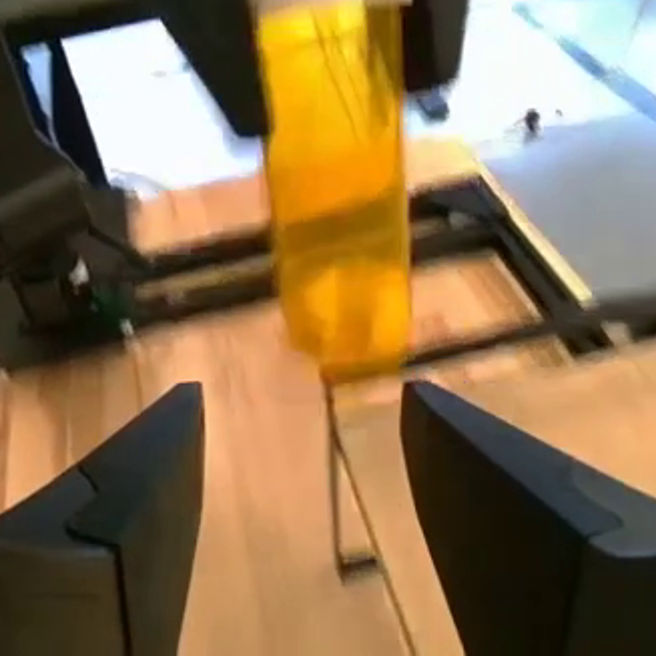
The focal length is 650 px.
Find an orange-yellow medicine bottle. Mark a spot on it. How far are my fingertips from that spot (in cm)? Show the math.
Where the fingertips would meet: at (314, 405), depth ≈ 10.9 cm
Orange-yellow medicine bottle: at (338, 175), depth ≈ 13.5 cm
Forward = object depth - fingertip depth = 13.5 - 10.9 = 2.6 cm
Right of the fingertips ≈ 0.8 cm
Down from the fingertips ≈ -4.3 cm
Distance = √(forward² + right² + down²) = √(2.6² + 0.8² + (-4.3)²) = 5.1 cm
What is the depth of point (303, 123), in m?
0.13
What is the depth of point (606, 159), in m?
2.05
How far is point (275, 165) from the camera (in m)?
0.14
